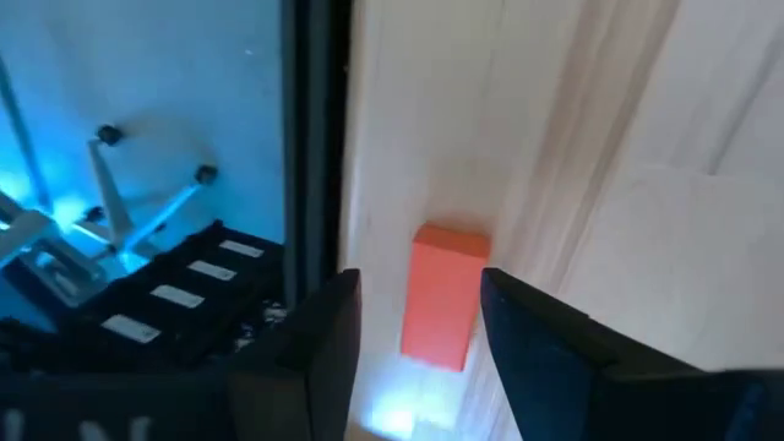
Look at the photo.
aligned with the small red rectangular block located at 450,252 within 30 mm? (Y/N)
Y

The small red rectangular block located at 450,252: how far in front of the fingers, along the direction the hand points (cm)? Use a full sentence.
Along where the gripper points, the separation between its tips and the small red rectangular block located at 450,252 is 4.1 cm.

